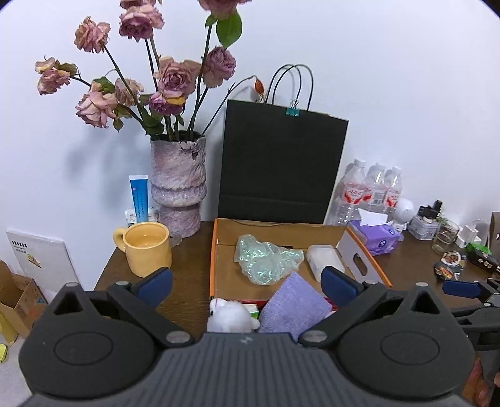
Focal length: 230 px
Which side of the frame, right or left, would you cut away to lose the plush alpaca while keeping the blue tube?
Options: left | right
right
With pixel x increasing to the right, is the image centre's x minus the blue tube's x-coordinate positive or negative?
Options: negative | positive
positive
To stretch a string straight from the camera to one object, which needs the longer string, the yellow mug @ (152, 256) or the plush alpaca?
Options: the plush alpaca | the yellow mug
the yellow mug
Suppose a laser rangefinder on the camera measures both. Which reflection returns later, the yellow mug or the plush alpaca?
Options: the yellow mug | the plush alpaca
the yellow mug
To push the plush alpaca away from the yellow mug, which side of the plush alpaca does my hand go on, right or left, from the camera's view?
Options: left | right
left
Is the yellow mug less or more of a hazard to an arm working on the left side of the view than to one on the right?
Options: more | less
more
